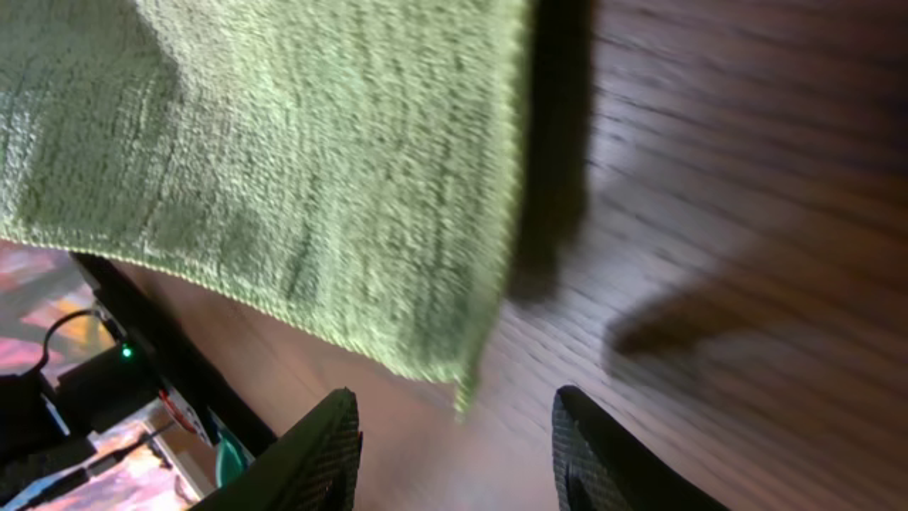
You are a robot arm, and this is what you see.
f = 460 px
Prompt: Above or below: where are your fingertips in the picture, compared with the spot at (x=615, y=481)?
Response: above

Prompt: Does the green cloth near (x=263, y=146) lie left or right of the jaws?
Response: left

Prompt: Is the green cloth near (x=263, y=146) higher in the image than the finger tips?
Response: yes

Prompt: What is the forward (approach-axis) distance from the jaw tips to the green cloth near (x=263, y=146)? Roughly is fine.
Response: approx. 6 cm

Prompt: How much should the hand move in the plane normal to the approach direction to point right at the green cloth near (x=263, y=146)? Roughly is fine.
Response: 5 cm left and 4 cm up

